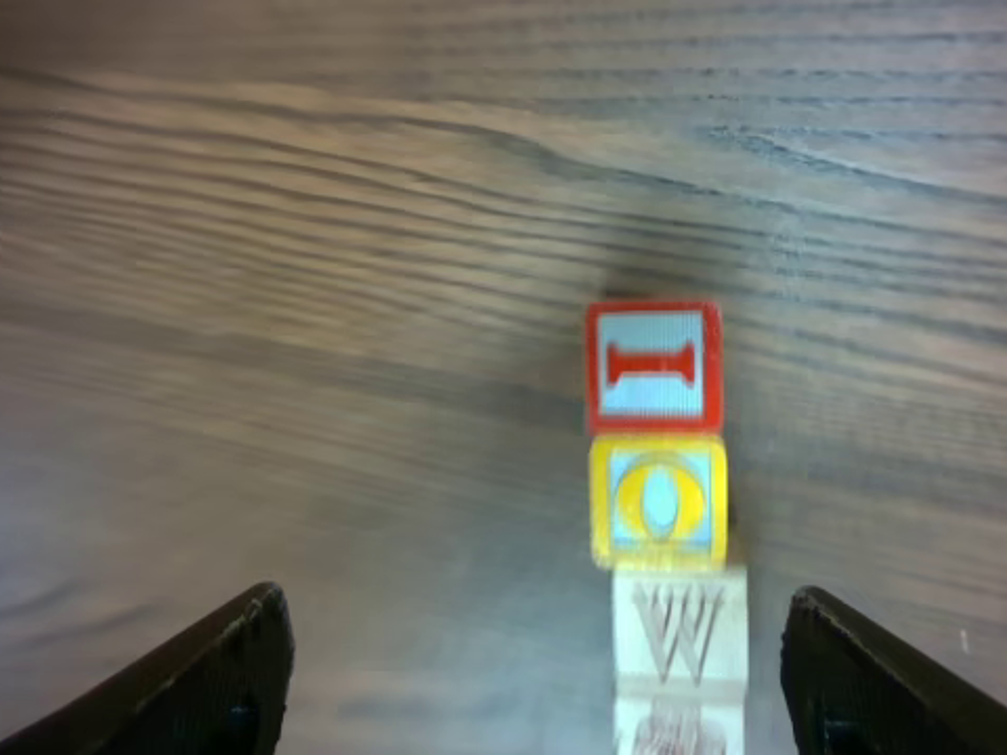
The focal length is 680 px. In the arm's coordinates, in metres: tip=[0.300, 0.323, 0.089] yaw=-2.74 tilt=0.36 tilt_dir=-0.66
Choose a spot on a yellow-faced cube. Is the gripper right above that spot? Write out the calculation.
Yellow-faced cube: pixel (657, 472)
Going straight down, the gripper lands at: (586, 494)
Gap right in the picture ≈ 0.016 m
Gap up in the picture ≈ 0.006 m
Picture right, in the arm's axes = (cos(yaw), sin(yaw)) = (cos(-2.74), sin(-2.74)) = (-0.920, -0.391)
Picture up, in the arm's axes = (-sin(yaw), cos(yaw)) = (0.391, -0.920)
Move = gap right × picture right + gap up × picture up = 0.016 × (-0.920, -0.391) + 0.006 × (0.391, -0.920) = (-0.012, -0.012) m
Goal = tip + move = (0.300, 0.323) + (-0.012, -0.012) = (0.288, 0.311) m
Distance to move = √((-0.012)² + (-0.012)²) = 0.017 m
Lined up (within 0.02 m)? 0.017 < 0.02, so yes
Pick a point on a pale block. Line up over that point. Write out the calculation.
Pale block: pixel (680, 609)
Going straight down, the gripper lands at: (586, 494)
Gap right in the picture ≈ 0.022 m
Gap up in the picture ≈ -0.026 m
Picture right, in the arm's axes = (cos(yaw), sin(yaw)) = (cos(-2.74), sin(-2.74)) = (-0.920, -0.391)
Picture up, in the arm's axes = (-sin(yaw), cos(yaw)) = (0.391, -0.920)
Move = gap right × picture right + gap up × picture up = 0.022 × (-0.920, -0.391) + (-0.026) × (0.391, -0.920) = (-0.030, 0.015) m
Goal = tip + move = (0.300, 0.323) + (-0.030, 0.015) = (0.270, 0.338) m
Distance to move = √((-0.030)² + 0.015²) = 0.034 m
Lined up before moving (within 0.02 m)? 0.034 ≥ 0.02, so no
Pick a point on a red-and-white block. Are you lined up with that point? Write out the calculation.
Red-and-white block: pixel (653, 338)
Going straight down, the gripper lands at: (586, 494)
Gap right in the picture ≈ 0.014 m
Gap up in the picture ≈ 0.036 m
Picture right, in the arm's axes = (cos(yaw), sin(yaw)) = (cos(-2.74), sin(-2.74)) = (-0.920, -0.391)
Picture up, in the arm's axes = (-sin(yaw), cos(yaw)) = (0.391, -0.920)
Move = gap right × picture right + gap up × picture up = 0.014 × (-0.920, -0.391) + 0.036 × (0.391, -0.920) = (0.001, -0.039) m
Goal = tip + move = (0.300, 0.323) + (0.001, -0.039) = (0.301, 0.284) m
Distance to move = √(0.001² + (-0.039)²) = 0.039 m
Lined up (within 0.02 m)? 0.039 ≥ 0.02, so no
